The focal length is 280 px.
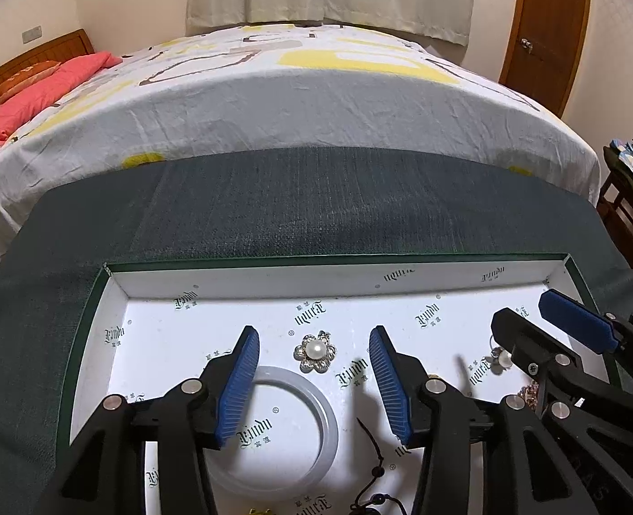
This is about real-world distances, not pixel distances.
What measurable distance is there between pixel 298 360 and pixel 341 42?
70.4cm

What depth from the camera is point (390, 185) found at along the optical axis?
10.55 inches

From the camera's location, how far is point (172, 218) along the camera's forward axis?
9.24 inches

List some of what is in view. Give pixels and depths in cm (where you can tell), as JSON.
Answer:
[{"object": "wooden chair", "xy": [630, 199]}, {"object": "white bangle", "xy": [328, 429]}, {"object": "dark green cloth", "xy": [315, 208], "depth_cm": 24.2}, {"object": "pearl flower brooch", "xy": [315, 351], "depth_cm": 14.2}, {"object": "bed", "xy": [315, 99], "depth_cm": 29.5}]

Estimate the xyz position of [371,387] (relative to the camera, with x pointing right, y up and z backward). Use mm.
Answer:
(29, -67, -131)

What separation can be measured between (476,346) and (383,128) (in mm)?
274

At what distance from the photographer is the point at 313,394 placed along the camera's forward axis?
0.414ft

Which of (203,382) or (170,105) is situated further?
(170,105)

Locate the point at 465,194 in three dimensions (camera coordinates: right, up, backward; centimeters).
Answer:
(16.4, 7.0, -26.9)

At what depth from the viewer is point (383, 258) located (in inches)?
5.72

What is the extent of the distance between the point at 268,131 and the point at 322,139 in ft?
0.222

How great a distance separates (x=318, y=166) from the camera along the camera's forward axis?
0.936ft

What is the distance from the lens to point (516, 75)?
4.212 feet

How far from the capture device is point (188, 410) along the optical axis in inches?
2.55

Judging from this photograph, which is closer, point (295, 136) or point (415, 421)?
point (415, 421)

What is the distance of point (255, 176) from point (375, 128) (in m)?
0.161

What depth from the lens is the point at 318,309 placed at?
0.520ft

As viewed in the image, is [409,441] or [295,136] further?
[295,136]
